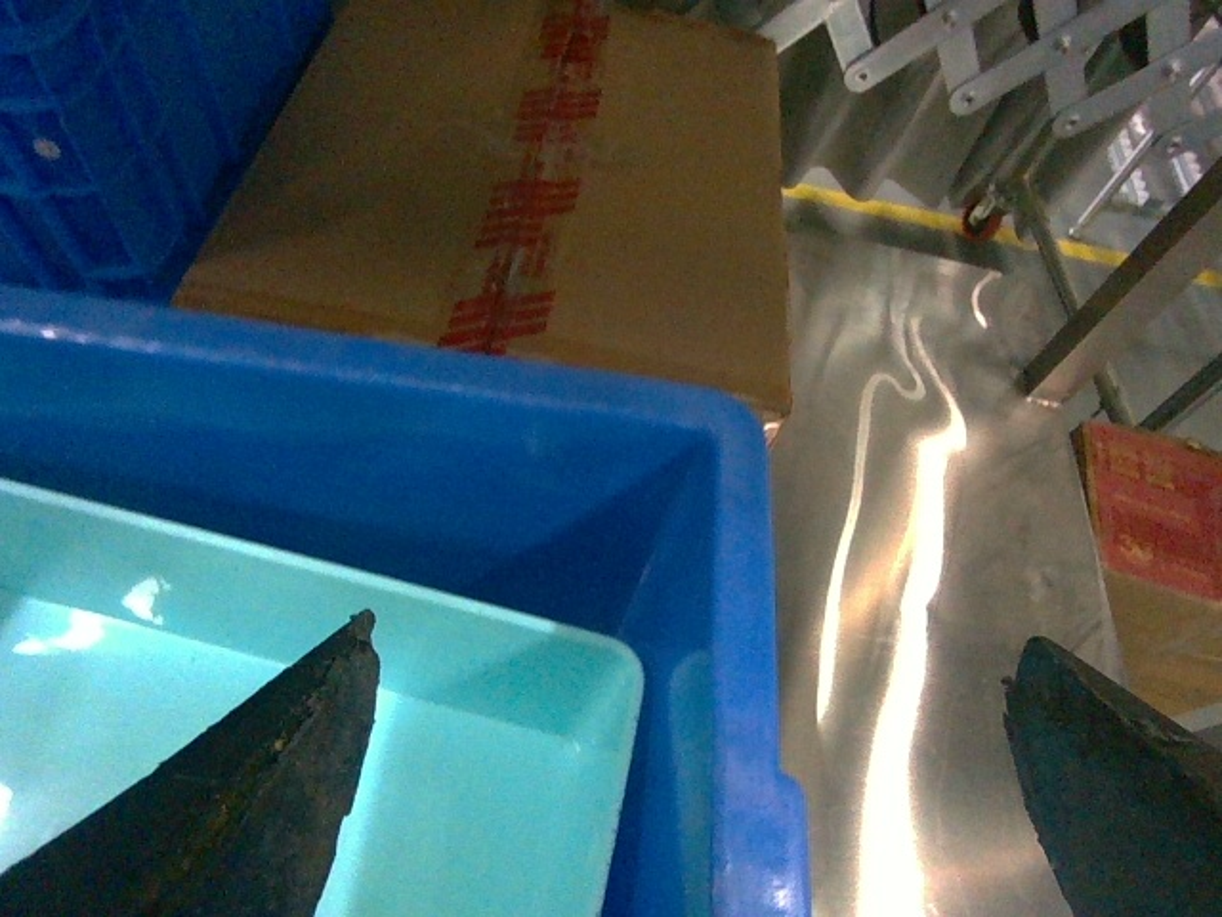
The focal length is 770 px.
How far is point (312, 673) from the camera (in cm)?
8.5
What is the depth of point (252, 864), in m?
0.072
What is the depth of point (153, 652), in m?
0.328
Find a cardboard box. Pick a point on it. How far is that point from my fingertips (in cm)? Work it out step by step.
Where the fingertips would meet: at (693, 649), depth ~ 10.1 cm
Cardboard box: at (541, 180), depth ~ 55.8 cm
Ahead = object depth - fingertip depth = 55.8 - 10.1 = 45.7 cm
Right of the fingertips ~ -7.1 cm
Down from the fingertips ~ -23.9 cm
Total distance = sqrt(ahead**2 + right**2 + down**2) = sqrt(45.7**2 + (-7.1)**2 + (-23.9)**2) = 52.1 cm
